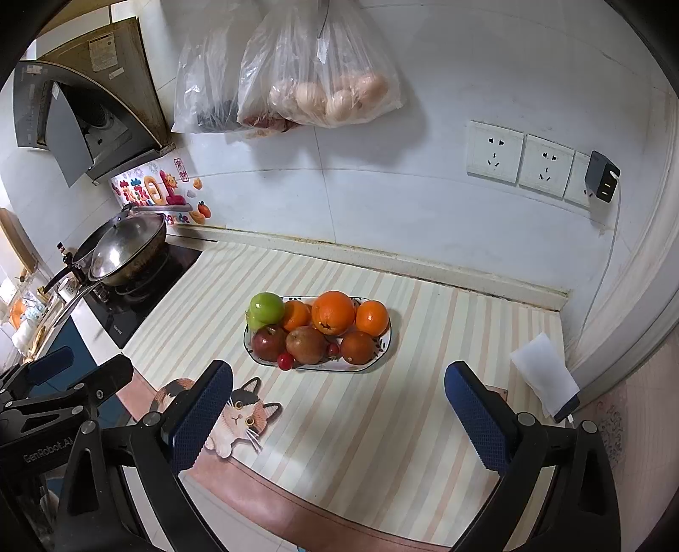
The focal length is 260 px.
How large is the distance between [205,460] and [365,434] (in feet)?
0.91

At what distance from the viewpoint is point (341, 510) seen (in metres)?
0.27

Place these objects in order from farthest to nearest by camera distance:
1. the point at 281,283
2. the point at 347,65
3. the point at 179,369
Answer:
the point at 281,283
the point at 179,369
the point at 347,65

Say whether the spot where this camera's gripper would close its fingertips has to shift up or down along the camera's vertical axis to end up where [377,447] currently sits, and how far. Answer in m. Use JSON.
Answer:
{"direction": "down", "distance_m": 0.200}

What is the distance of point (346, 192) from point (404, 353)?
32.0 centimetres

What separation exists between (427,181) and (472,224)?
11.4 cm

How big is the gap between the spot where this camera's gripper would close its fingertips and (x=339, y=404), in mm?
306

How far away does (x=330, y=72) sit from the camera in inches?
10.03

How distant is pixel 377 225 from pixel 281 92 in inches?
12.45

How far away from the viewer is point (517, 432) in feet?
0.20

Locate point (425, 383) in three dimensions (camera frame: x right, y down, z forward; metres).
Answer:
(0.144, 0.156, 0.397)

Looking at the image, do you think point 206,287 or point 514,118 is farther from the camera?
point 206,287

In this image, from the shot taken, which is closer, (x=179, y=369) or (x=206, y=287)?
(x=179, y=369)

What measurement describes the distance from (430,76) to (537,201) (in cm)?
26.0

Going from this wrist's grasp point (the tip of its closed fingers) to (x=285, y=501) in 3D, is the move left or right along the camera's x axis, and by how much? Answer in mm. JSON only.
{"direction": "left", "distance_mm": 79}

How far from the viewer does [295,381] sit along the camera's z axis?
1.421ft

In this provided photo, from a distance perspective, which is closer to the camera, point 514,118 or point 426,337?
point 514,118

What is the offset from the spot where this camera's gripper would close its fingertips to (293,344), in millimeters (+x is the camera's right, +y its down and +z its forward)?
(-73, 52, 277)

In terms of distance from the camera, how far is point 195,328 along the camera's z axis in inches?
21.41

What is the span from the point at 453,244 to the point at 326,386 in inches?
13.88

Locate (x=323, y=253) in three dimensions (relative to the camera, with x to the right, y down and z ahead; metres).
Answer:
(-0.035, -0.084, 0.630)

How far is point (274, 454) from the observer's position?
1.133 feet

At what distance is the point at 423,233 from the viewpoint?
48.6 centimetres

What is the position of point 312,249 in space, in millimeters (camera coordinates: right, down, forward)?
(-62, -97, 635)

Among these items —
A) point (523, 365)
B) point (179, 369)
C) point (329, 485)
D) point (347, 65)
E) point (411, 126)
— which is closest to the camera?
point (347, 65)

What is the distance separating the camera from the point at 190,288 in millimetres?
645

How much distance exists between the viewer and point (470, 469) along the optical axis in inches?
11.17
